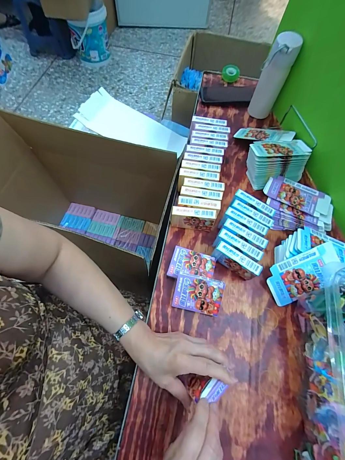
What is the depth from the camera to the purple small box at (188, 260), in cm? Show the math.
Edges: (170, 260), (213, 273)
True size parallel to the image plane ≈ 9.5 cm
Size in the image = sqrt((213 - 170)^2 + (273 - 260)^2) = 45 px
Focal length ≈ 210 px
Depth = focal length * true size / size in the image = 210 * 9.5 / 45 = 44.3 cm
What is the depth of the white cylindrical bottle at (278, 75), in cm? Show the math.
Edges: (294, 31), (253, 117)
True size parallel to the image plane ≈ 26.0 cm
Size in the image = sqrt((294 - 253)^2 + (117 - 31)^2) = 95 px
Depth = focal length * true size / size in the image = 210 * 26.0 / 95 = 57.5 cm
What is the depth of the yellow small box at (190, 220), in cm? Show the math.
Edges: (170, 216), (215, 221)
True size parallel to the image plane ≈ 9.9 cm
Size in the image = sqrt((215 - 170)^2 + (221 - 216)^2) = 45 px
Depth = focal length * true size / size in the image = 210 * 9.9 / 45 = 46.2 cm
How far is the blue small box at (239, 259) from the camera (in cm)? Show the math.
Edges: (214, 247), (258, 275)
True size parallel to the image plane ≈ 10.8 cm
Size in the image = sqrt((258 - 214)^2 + (275 - 247)^2) = 52 px
Depth = focal length * true size / size in the image = 210 * 10.8 / 52 = 43.6 cm
